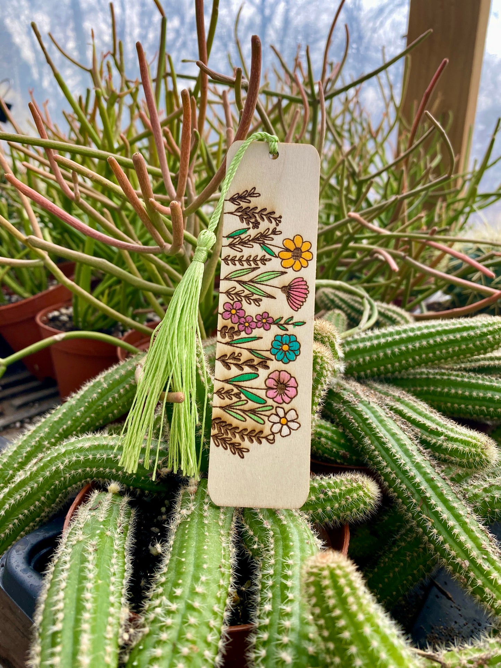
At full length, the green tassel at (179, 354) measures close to 144 millimetres.
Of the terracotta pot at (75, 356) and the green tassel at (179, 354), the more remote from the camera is the terracotta pot.
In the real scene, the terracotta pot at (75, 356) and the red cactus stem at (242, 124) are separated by 264 millimetres, point to point.
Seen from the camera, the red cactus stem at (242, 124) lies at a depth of 257 millimetres.
